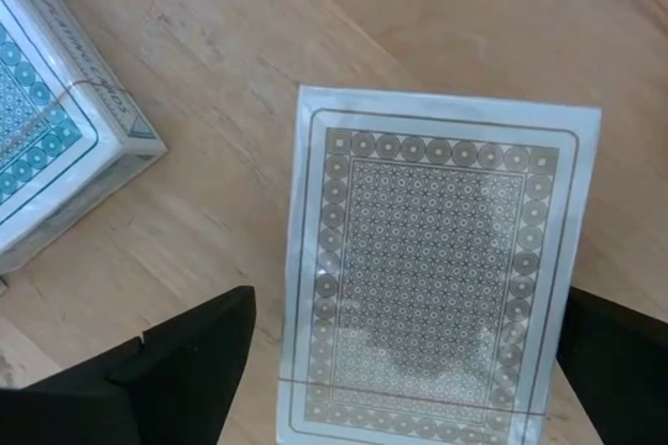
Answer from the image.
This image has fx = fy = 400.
**Question:** Which side of the grey-patterned picture card near [429, 258], left or right in the camera view, faces away from the teal-backed card near [21, 136]? Return JSON.
**Answer:** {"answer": "right"}

**Question:** Reading this photo right to left, which comes first, the grey-patterned picture card near [429, 258] or the teal-backed card near [21, 136]? Return JSON.
**Answer:** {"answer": "the grey-patterned picture card"}

